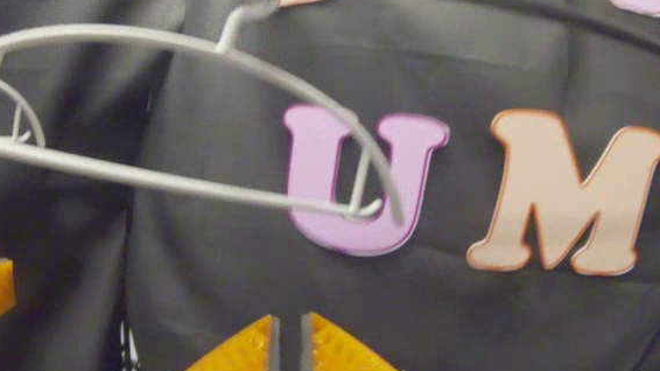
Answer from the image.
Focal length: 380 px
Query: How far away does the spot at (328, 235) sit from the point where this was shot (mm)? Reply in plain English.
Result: I'd say 664 millimeters.
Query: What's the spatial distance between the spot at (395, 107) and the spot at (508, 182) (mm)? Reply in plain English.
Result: Roughly 241 millimeters in a straight line.
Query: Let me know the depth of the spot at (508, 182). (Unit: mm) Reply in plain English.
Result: It's about 567 millimeters away.
